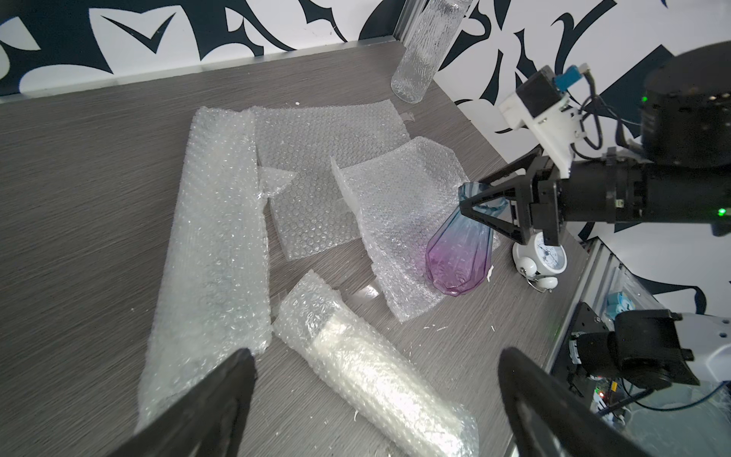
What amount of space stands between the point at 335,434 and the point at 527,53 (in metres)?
0.755

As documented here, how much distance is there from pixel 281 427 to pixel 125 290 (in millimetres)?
215

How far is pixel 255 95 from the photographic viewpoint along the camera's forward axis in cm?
44.9

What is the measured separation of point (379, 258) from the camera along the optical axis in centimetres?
39.3

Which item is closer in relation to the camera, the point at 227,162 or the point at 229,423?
the point at 229,423

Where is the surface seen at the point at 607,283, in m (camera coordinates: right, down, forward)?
(0.524, 0.133, 0.569)

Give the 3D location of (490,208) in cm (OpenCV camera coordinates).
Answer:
(13.6, -1.2, 29.6)

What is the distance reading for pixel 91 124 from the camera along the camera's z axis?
0.332 meters

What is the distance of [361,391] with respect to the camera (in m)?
0.262

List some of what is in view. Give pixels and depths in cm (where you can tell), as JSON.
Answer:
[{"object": "loose strip", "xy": [213, 237], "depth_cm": 24.4}, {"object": "vase", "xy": [458, 258]}]

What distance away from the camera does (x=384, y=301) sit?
1.216 ft

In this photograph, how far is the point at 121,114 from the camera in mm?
352

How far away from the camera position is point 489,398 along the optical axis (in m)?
0.364

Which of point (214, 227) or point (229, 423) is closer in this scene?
point (229, 423)

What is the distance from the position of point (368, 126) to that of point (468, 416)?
1.505 feet

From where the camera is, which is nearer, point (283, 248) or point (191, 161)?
point (191, 161)

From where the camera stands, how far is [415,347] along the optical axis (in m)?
0.358

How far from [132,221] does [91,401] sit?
0.557 ft
